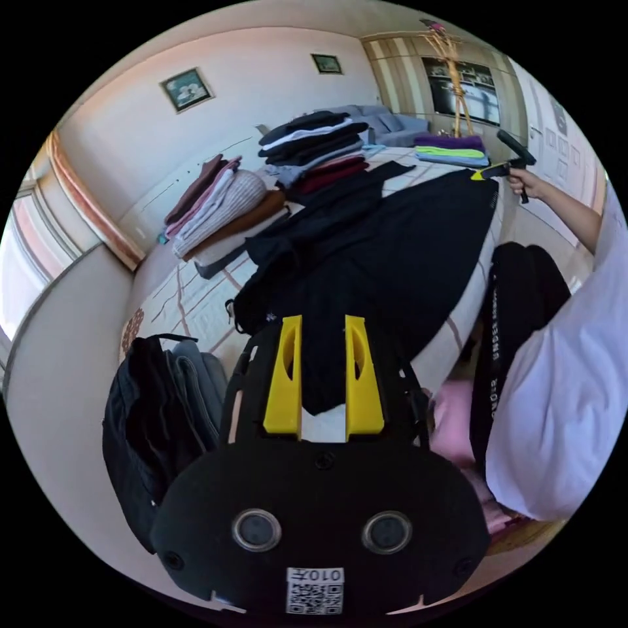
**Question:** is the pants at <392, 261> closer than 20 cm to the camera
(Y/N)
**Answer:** N

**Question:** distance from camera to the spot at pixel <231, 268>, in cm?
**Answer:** Its depth is about 61.1 cm.

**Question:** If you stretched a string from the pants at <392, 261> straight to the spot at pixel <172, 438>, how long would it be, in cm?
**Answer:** Just about 48.5 cm.

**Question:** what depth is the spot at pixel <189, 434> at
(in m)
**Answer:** About 0.172 m.

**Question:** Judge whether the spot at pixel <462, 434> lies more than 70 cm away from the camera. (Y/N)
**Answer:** N

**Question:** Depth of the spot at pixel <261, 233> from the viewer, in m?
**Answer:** The camera is 0.647 m from the spot at pixel <261, 233>.

